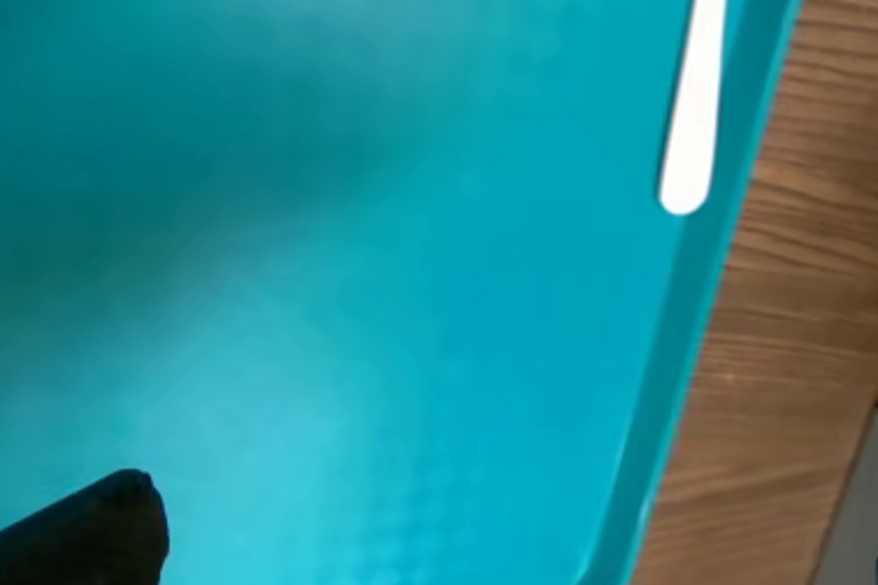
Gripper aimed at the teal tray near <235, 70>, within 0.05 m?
No
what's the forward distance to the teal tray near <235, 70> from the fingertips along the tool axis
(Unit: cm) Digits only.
16.7
